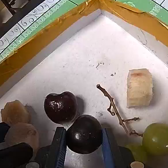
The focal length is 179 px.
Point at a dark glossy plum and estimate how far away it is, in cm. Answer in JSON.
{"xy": [84, 138], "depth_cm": 11.4}
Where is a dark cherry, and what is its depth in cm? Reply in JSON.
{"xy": [61, 107], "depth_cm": 14.4}
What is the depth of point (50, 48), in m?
0.19
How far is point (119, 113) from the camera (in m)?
0.15
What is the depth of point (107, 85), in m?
0.16
